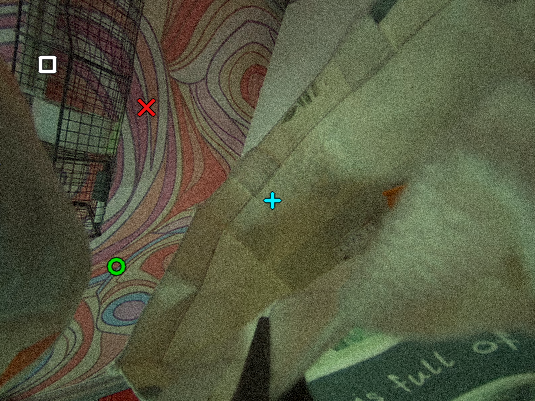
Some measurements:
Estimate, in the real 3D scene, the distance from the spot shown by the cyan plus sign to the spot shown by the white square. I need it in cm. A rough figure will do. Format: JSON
{"value_cm": 42}
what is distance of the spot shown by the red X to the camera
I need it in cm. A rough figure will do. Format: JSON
{"value_cm": 48}
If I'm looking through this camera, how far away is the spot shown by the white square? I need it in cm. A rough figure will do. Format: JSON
{"value_cm": 36}
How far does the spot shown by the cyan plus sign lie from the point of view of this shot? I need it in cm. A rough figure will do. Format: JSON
{"value_cm": 23}
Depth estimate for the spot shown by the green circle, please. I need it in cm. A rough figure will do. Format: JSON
{"value_cm": 54}
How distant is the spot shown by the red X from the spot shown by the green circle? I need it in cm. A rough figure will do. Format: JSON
{"value_cm": 35}
